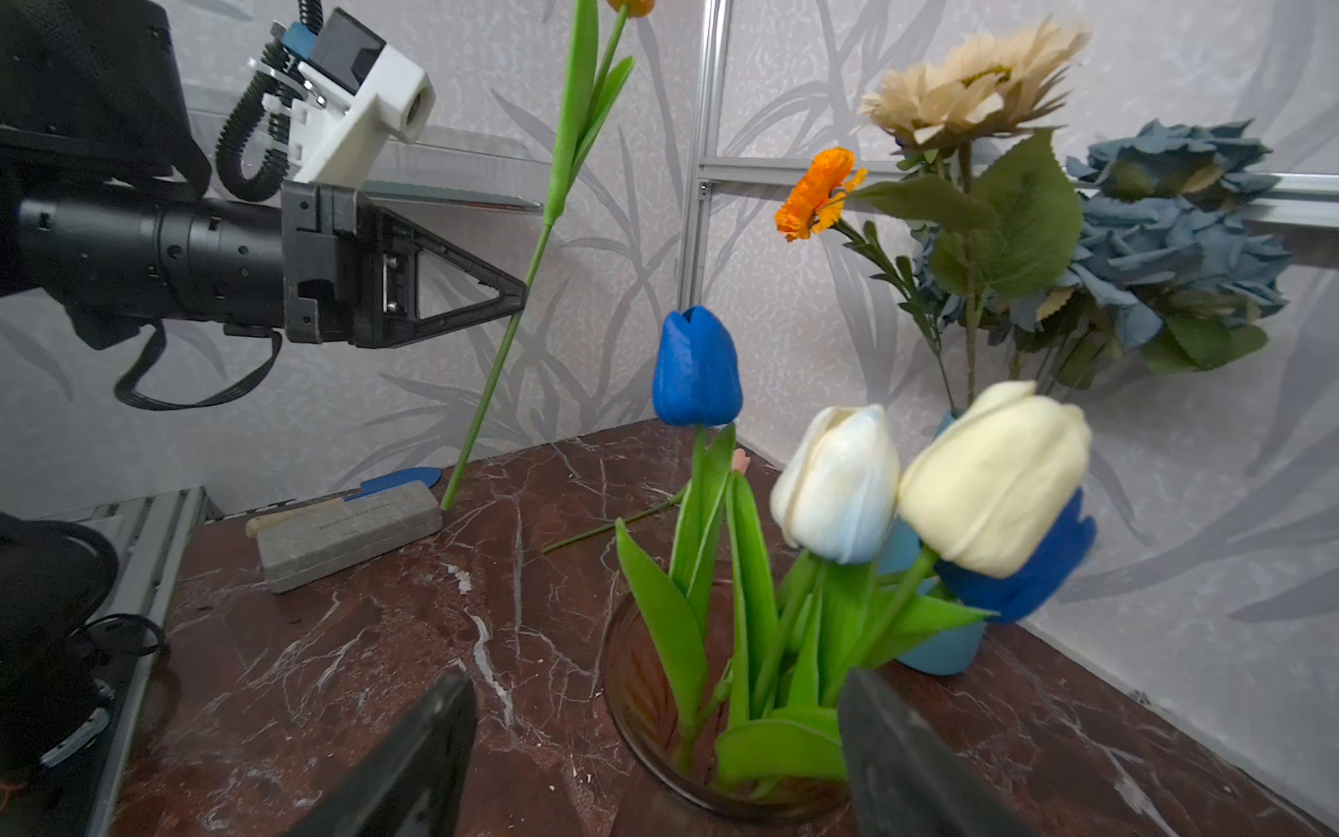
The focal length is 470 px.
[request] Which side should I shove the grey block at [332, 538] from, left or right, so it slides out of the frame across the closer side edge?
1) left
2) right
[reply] 2
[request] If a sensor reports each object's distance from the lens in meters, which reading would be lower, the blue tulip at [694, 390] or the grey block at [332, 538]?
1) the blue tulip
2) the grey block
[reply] 1
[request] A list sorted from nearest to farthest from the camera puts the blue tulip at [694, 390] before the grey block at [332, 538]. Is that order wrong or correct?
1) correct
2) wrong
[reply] 1
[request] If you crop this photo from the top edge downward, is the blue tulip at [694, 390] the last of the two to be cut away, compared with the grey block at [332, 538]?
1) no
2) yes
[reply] 1
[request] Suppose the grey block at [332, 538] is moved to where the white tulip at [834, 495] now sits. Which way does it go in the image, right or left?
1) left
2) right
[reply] 2
